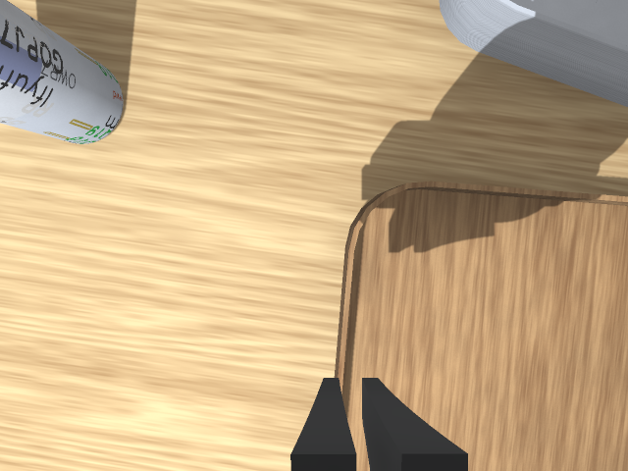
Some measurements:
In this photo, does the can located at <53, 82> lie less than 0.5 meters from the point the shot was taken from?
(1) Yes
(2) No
(1) Yes
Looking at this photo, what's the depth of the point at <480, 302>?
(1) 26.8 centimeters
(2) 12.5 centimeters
(1) 26.8 centimeters
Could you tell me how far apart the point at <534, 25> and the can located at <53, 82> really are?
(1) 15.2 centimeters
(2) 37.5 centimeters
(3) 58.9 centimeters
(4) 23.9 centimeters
(4) 23.9 centimeters
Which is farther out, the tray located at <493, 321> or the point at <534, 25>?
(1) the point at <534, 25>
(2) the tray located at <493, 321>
(2) the tray located at <493, 321>
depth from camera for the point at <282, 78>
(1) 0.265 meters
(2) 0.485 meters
(1) 0.265 meters
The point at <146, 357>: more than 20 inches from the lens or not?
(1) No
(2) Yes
(1) No
